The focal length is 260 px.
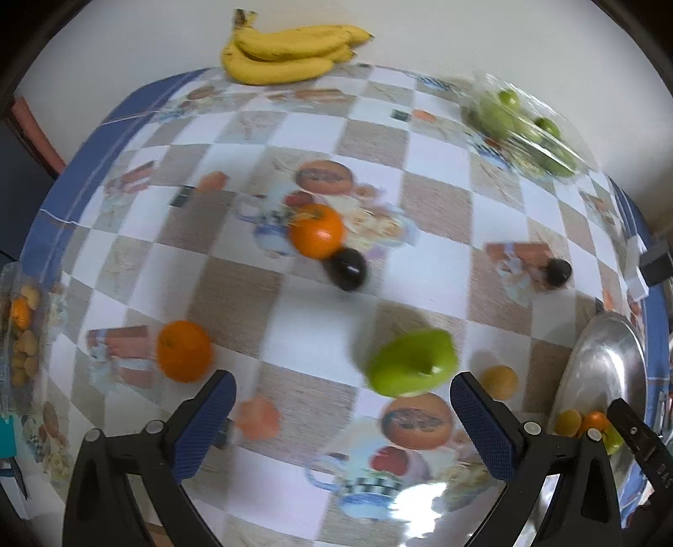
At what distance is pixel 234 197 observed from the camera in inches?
7.71

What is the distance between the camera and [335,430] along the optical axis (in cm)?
14.7

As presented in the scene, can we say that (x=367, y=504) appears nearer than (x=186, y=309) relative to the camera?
Yes

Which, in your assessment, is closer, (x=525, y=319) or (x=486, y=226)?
(x=525, y=319)

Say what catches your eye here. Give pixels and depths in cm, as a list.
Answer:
- green apple (410, 362): 13.2 cm
- small yellow fruit (499, 381): 13.9 cm
- orange (184, 356): 12.8 cm
- dark plum (348, 269): 15.5 cm

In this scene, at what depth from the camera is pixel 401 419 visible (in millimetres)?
150

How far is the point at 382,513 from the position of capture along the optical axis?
0.419 ft

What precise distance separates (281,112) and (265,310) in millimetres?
224

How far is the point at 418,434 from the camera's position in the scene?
0.15 meters

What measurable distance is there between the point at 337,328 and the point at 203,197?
0.17m

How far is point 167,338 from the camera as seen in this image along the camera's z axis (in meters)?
0.13

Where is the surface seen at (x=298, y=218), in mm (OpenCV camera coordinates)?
(-27, -49, 156)

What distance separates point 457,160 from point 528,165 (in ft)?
0.39

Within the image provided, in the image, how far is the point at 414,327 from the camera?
169mm

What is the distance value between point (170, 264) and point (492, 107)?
1.208 ft

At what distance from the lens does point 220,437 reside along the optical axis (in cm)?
14.1

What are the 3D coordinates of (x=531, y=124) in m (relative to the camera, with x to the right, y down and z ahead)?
(0.212, -0.191, 0.180)

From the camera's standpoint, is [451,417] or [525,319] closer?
[451,417]
